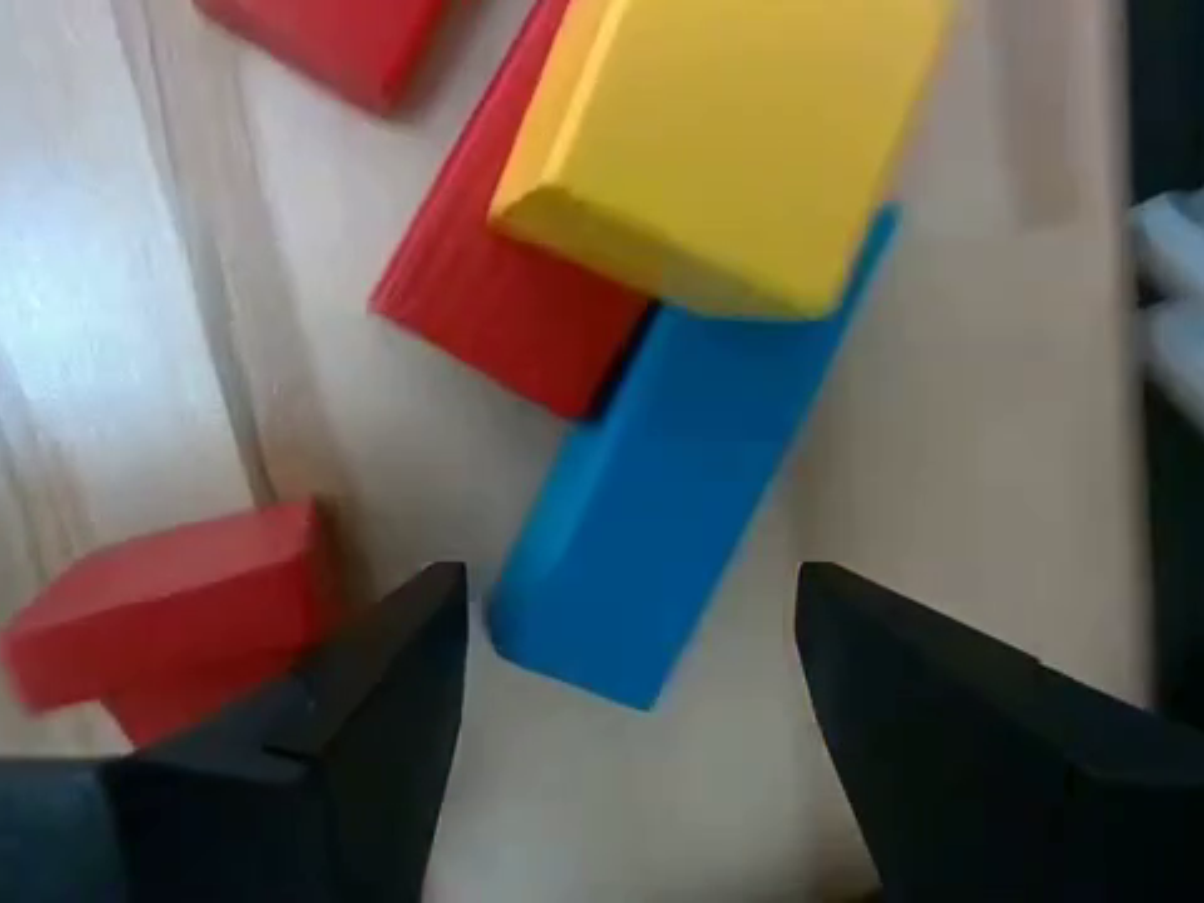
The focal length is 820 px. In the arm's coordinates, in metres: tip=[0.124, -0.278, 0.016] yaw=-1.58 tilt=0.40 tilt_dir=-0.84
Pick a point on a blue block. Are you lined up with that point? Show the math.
Blue block: at (681, 490)
Where the gripper would land: (624, 600)
Error right in the picture ≈ 0.002 m
Error up in the picture ≈ 0.016 m
Picture right, in the arm's axes = (cos(yaw), sin(yaw)) = (cos(-1.58), sin(-1.58)) = (-0.009, -1.000)
Picture up, in the arm's axes = (-sin(yaw), cos(yaw)) = (1.000, -0.009)
Move = error right × picture right + error up × picture up = 0.002 × (-0.009, -1.000) + 0.016 × (1.000, -0.009) = (0.016, -0.002) m
Target = tip + move = (0.124, -0.278) + (0.016, -0.002) = (0.140, -0.280) m
Length of the move = √(0.016² + (-0.002)²) = 0.016 m
Lined up (within 0.02 m)? 0.016 < 0.02, so yes
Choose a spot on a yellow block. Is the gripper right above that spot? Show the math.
Yellow block: at (716, 139)
Where the gripper would land: (624, 600)
Error right in the picture ≈ -0.009 m, after correcting for the viewing angle (in raw pixels, the point is right of the landing spot)
Error up in the picture ≈ 0.048 m
Picture right, in the arm's axes = (cos(yaw), sin(yaw)) = (cos(-1.58), sin(-1.58)) = (-0.009, -1.000)
Picture up, in the arm's axes = (-sin(yaw), cos(yaw)) = (1.000, -0.009)
Move = error right × picture right + error up × picture up = -0.009 × (-0.009, -1.000) + 0.048 × (1.000, -0.009) = (0.048, 0.009) m
Target = tip + move = (0.124, -0.278) + (0.048, 0.009) = (0.172, -0.269) m
Length of the move = √(0.048² + 0.009²) = 0.049 m
Lined up (within 0.02 m)? 0.049 ≥ 0.02, so no
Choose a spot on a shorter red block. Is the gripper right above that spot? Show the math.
Shorter red block: at (169, 615)
Where the gripper would land: (624, 600)
Error right in the picture ≈ -0.054 m
Error up in the picture ≈ 0.007 m
Picture right, in the arm's axes = (cos(yaw), sin(yaw)) = (cos(-1.58), sin(-1.58)) = (-0.009, -1.000)
Picture up, in the arm's axes = (-sin(yaw), cos(yaw)) = (1.000, -0.009)
Move = error right × picture right + error up × picture up = -0.054 × (-0.009, -1.000) + 0.007 × (1.000, -0.009) = (0.007, 0.054) m
Target = tip + move = (0.124, -0.278) + (0.007, 0.054) = (0.131, -0.224) m
Length of the move = √(0.007² + 0.054²) = 0.054 m
Lined up (within 0.02 m)? 0.054 ≥ 0.02, so no
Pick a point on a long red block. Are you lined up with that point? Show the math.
Long red block: at (502, 264)
Where the gripper would land: (624, 600)
Error right in the picture ≈ -0.019 m
Error up in the picture ≈ 0.042 m
Picture right, in the arm's axes = (cos(yaw), sin(yaw)) = (cos(-1.58), sin(-1.58)) = (-0.009, -1.000)
Picture up, in the arm's axes = (-sin(yaw), cos(yaw)) = (1.000, -0.009)
Move = error right × picture right + error up × picture up = -0.019 × (-0.009, -1.000) + 0.042 × (1.000, -0.009) = (0.042, 0.019) m
Target = tip + move = (0.124, -0.278) + (0.042, 0.019) = (0.166, -0.259) m
Length of the move = √(0.042² + 0.019²) = 0.046 m
Lined up (within 0.02 m)? 0.046 ≥ 0.02, so no
